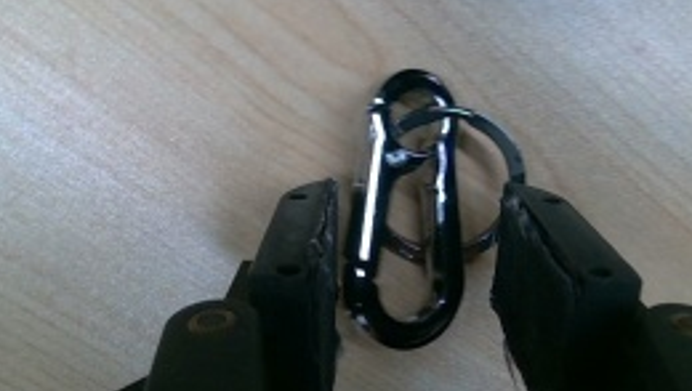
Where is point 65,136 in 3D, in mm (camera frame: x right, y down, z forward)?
(-50, -10, 106)

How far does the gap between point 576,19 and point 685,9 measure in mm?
22

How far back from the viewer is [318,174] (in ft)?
0.350

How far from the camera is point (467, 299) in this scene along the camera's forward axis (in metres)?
0.113

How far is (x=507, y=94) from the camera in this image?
10.9 cm

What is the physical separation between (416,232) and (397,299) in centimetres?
1.6

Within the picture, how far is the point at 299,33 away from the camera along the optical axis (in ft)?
0.345

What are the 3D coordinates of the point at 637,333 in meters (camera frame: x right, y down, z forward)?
(0.034, 0.016, 0.066)

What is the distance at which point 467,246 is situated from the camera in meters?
0.098

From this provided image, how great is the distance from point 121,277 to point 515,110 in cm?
8.1

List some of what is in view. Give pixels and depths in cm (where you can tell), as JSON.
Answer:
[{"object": "black carabiner", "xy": [403, 331], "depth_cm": 9.7}, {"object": "thin key ring", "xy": [501, 158]}]

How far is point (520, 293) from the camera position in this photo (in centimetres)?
8.5

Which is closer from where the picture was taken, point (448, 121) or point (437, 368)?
point (448, 121)

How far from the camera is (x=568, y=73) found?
108 mm

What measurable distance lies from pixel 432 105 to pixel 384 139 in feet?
0.040

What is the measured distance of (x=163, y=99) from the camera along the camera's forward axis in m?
0.106
